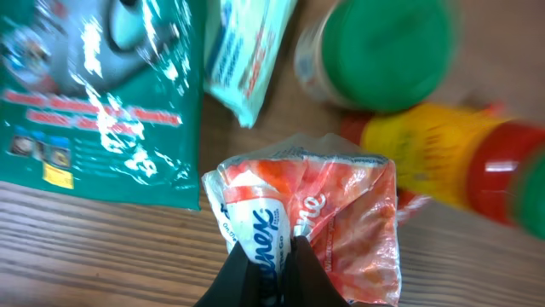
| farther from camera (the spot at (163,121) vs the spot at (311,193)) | The spot at (163,121). |
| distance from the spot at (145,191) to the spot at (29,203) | 10.5 cm. |
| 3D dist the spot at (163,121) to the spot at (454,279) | 32.6 cm. |
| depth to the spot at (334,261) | 10.2 cm. |
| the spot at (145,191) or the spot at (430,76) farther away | The spot at (145,191). |
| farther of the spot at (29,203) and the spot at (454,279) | The spot at (454,279). |
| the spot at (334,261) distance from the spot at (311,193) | 2.9 cm. |
